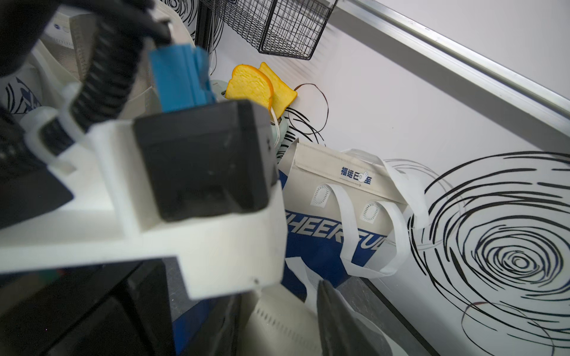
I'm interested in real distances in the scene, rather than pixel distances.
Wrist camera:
| the spot at pixel column 462, row 72 / the spot at pixel column 281, row 130 distance | 32 centimeters |
| estimated depth of the spot at pixel column 197, row 38 | 62 centimeters |
| farther object (the spot at pixel column 281, row 130 | the spot at pixel column 443, row 52) | The spot at pixel column 281, row 130 |
| depth reading for the spot at pixel column 371, row 250 | 32 centimeters |
| the spot at pixel column 462, row 72 z-depth | 29 centimeters |
| the spot at pixel column 317, row 299 distance from viewpoint | 9 centimeters |
| the spot at pixel column 351, row 106 z distance from camera | 44 centimeters |
